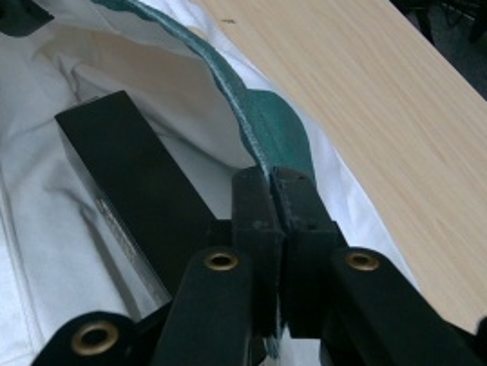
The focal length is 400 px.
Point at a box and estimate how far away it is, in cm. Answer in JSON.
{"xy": [129, 174], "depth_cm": 23.5}
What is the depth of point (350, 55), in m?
0.421
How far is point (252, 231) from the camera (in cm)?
7.9
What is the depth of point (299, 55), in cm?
40.2
